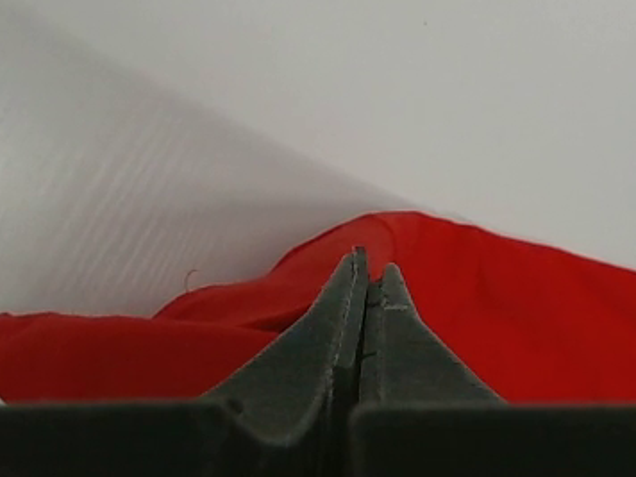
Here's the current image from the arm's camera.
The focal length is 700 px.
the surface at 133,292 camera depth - 0.318 metres
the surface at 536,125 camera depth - 0.445 metres
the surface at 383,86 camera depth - 0.384 metres
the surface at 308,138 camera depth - 0.360 metres
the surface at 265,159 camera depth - 0.348 metres
